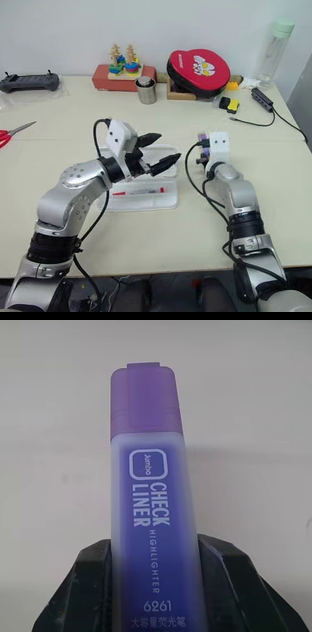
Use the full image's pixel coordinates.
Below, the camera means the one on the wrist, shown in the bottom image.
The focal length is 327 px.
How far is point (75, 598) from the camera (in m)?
0.066
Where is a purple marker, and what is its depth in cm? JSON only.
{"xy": [150, 572], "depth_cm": 8.4}
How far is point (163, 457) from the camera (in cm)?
10.4
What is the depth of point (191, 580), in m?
0.083
